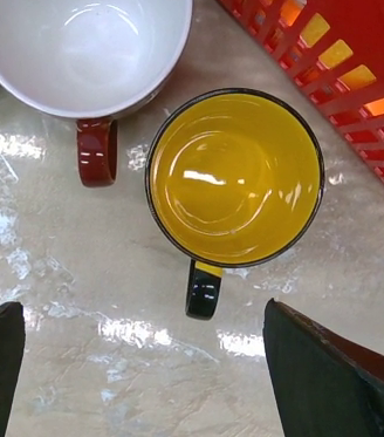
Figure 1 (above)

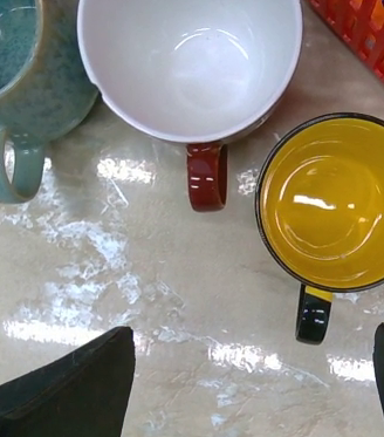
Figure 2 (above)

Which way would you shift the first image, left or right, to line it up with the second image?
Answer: Right
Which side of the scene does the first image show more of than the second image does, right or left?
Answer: Right
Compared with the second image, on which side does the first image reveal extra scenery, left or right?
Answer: Right
